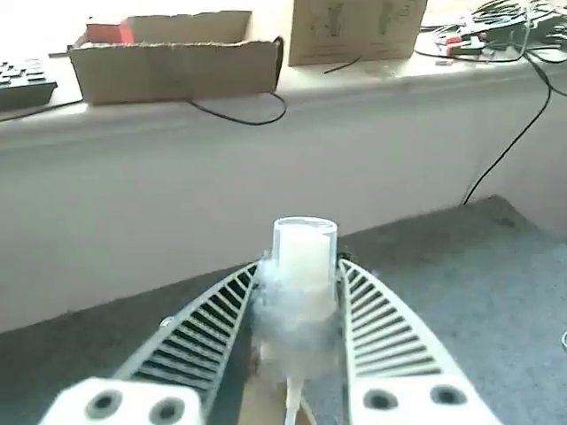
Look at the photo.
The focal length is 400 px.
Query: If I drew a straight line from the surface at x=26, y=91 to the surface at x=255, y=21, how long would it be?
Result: 25.2 cm.
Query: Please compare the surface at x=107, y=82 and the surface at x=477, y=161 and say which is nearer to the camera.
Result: The surface at x=107, y=82.
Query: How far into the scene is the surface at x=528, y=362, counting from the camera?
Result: 47.4 cm.
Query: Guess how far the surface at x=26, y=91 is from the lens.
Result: 34.9 cm.
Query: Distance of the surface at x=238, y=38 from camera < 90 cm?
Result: Yes.
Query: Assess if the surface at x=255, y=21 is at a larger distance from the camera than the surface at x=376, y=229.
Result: No.
